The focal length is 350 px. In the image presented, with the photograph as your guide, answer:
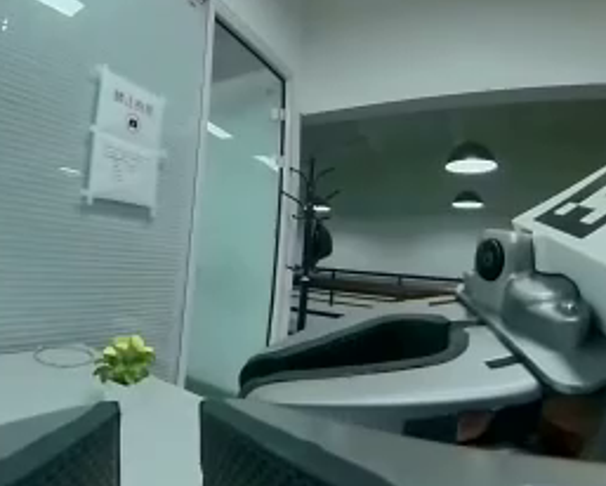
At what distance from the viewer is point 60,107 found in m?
0.83

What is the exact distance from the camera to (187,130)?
1.37 m

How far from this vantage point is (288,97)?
2312mm

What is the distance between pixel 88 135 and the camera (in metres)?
0.93

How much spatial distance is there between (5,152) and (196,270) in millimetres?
917

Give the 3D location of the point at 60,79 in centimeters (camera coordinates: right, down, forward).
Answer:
(-67.5, -50.2, 81.5)

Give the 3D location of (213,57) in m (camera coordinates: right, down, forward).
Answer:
(-0.381, -0.906, 1.587)

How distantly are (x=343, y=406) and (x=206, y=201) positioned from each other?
5.032 feet

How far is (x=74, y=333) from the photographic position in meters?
0.92

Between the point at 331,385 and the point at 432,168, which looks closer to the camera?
the point at 331,385

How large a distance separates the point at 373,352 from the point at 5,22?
1.13 meters

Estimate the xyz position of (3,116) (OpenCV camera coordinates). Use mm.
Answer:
(-749, -345, 667)

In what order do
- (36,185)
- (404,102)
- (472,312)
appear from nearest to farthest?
(472,312)
(36,185)
(404,102)

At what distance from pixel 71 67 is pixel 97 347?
3.047 feet

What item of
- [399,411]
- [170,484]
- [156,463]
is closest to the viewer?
[399,411]

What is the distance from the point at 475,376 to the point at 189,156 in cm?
142.7

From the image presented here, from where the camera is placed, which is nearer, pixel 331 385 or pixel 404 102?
pixel 331 385

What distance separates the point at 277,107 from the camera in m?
2.24

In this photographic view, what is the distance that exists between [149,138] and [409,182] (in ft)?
7.51

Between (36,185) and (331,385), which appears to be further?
(36,185)

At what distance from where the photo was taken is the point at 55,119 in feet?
2.68

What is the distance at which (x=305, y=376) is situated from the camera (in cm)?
13.8

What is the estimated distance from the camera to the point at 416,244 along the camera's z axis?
115.53 inches
